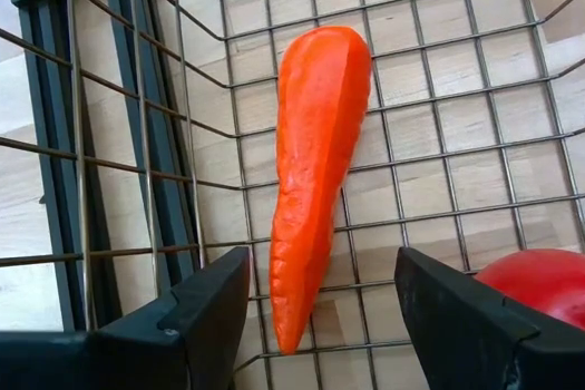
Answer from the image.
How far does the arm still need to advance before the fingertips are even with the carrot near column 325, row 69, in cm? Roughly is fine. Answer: 5 centimetres
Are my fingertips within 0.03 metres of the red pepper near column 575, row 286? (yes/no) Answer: No
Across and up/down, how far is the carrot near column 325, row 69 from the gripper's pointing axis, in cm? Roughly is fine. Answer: 1 centimetre right and 6 centimetres up
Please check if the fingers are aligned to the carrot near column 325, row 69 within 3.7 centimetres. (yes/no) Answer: No
